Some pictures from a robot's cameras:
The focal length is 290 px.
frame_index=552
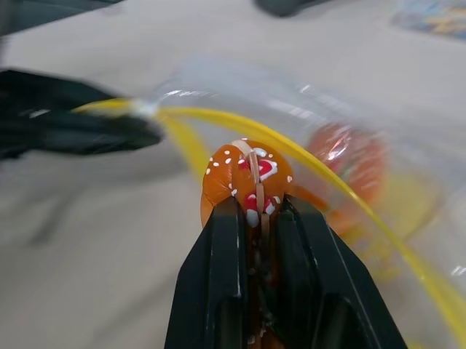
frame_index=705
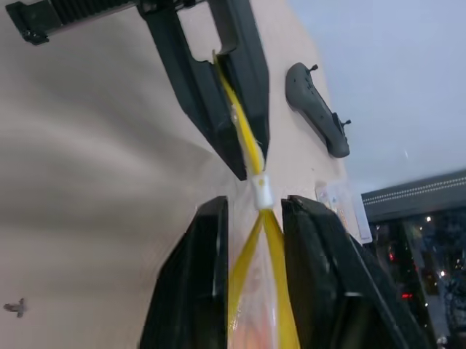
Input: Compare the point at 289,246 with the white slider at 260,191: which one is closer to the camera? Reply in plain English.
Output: Going with the point at 289,246.
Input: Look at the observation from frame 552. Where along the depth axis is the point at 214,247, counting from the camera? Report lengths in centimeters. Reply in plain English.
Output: The depth is 6.5 cm.
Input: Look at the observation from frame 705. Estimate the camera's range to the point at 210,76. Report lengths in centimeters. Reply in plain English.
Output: 11.5 cm or so.
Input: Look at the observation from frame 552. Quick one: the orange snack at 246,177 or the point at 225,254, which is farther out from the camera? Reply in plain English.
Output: That's the orange snack at 246,177.
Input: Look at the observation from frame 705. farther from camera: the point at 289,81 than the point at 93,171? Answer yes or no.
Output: Yes
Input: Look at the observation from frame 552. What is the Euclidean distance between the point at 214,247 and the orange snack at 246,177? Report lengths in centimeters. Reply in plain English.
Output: Somewhere around 3.0 cm.
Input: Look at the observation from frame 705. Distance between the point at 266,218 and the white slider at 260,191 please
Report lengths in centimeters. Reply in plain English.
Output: Just about 1.0 cm.
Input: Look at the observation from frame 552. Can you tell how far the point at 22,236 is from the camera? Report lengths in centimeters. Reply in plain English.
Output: Close to 17.0 cm.
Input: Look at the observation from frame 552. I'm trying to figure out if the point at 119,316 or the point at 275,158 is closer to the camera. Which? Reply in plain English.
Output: The nearer one is the point at 275,158.
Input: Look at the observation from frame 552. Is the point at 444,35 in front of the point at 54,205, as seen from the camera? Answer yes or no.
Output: No
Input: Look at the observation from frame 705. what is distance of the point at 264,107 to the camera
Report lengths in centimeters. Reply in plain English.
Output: Around 12.1 cm.
